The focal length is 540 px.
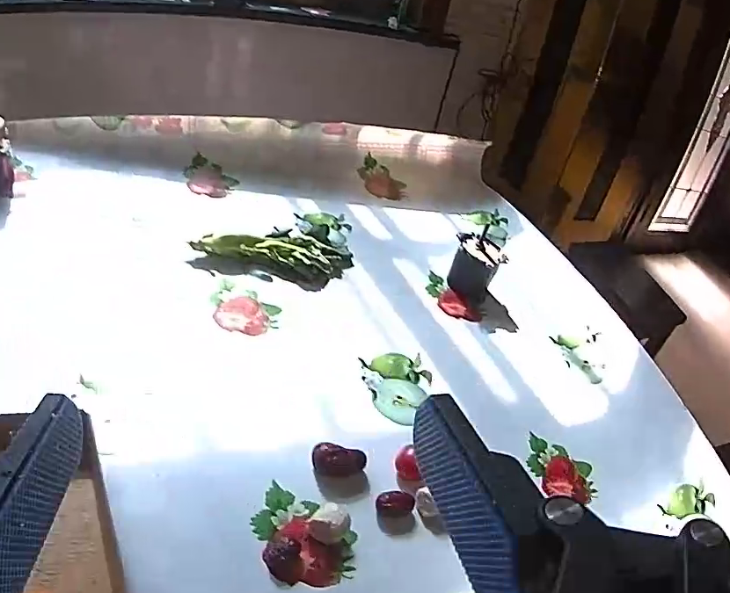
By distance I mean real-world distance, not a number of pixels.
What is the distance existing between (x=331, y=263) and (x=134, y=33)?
910 mm

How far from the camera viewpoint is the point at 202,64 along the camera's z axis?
1229 mm

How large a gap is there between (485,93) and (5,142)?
1433mm

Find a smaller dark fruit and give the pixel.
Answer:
(394,503)

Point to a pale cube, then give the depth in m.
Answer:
(331, 521), 0.367 m

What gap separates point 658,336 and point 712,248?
2422 millimetres

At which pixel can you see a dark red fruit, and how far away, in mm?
[339,459], 414 mm

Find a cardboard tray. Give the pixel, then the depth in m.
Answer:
(76,552), 0.306 m

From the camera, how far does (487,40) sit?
150.1 centimetres

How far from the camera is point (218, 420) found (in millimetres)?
434

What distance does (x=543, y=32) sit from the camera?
4.746 feet

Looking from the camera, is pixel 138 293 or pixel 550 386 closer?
pixel 138 293

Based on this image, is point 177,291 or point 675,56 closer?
point 177,291

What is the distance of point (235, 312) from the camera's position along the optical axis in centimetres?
53.7

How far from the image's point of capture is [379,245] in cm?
70.1

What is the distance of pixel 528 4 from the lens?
4.723 ft

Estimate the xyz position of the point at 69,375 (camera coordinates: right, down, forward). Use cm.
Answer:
(-25.1, 7.3, 41.5)

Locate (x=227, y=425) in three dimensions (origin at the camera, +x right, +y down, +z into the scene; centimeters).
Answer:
(-11.1, 10.9, 43.2)

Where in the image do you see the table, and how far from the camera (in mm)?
(40, 297), 468 mm

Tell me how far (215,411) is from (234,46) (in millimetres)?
1092

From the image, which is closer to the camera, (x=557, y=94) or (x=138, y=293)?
(x=138, y=293)

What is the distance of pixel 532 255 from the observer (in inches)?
29.75
